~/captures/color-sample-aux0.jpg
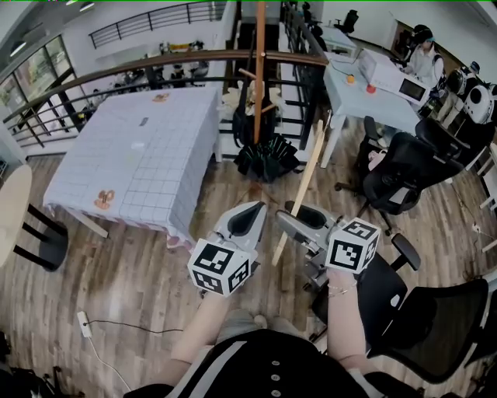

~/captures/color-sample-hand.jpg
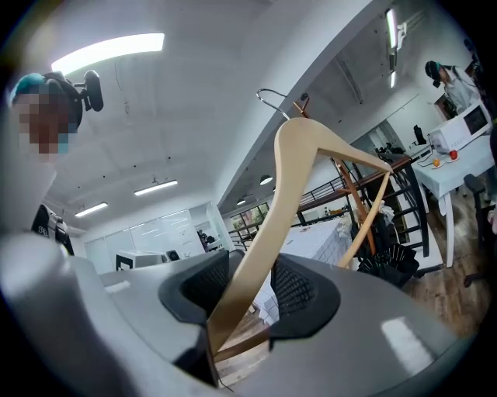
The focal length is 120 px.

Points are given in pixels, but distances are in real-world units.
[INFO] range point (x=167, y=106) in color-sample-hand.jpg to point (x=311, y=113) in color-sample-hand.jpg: 389 cm
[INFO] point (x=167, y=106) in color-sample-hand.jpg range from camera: 176 cm
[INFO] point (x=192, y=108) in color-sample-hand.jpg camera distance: 210 cm
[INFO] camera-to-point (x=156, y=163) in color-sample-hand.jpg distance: 294 cm
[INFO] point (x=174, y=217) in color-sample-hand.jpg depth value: 369 cm
